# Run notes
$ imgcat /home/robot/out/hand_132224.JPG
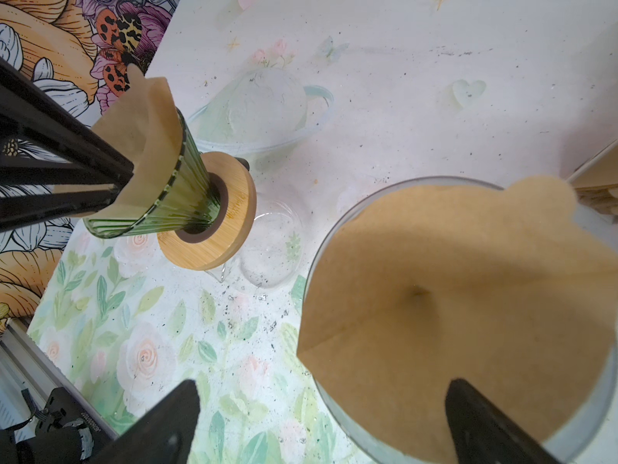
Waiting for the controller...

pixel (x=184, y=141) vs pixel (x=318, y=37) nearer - pixel (x=184, y=141)
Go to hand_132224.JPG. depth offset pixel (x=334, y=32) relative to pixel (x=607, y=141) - 16 cm
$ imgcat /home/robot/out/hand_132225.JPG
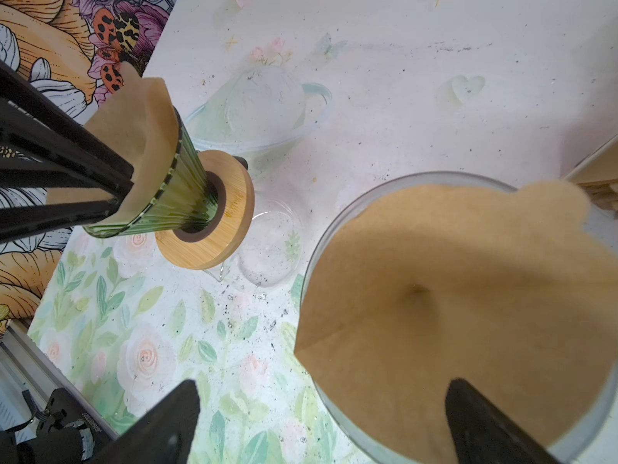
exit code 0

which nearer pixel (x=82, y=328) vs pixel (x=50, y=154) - pixel (x=50, y=154)
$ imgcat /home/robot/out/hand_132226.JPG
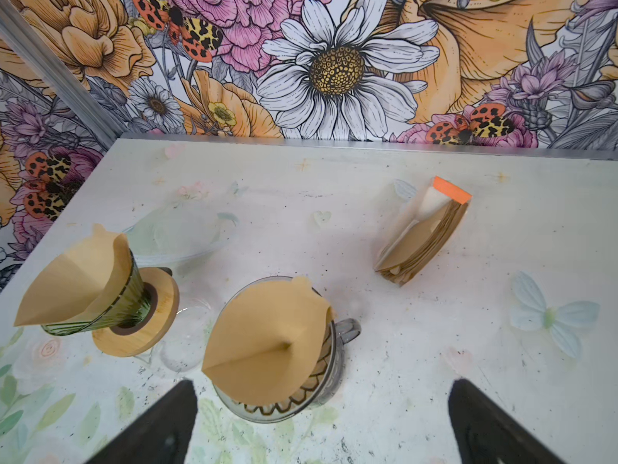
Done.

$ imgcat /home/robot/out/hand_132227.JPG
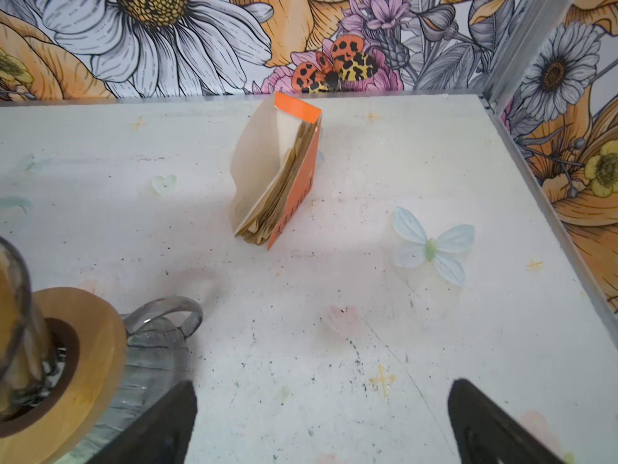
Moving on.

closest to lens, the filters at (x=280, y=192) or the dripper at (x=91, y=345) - the dripper
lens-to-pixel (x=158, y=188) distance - 37 cm
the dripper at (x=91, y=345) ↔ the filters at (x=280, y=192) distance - 18 cm
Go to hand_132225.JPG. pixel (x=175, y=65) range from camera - 52 cm
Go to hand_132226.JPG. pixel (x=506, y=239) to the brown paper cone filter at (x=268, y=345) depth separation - 14 cm
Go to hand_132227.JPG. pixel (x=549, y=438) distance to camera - 21 cm
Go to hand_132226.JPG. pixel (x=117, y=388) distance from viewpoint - 40 cm
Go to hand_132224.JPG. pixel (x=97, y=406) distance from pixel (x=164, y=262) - 22 cm
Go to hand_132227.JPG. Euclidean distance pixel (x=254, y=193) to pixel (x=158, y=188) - 17 cm
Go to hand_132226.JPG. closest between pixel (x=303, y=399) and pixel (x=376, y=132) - pixel (x=303, y=399)
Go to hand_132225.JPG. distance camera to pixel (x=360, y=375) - 10 cm
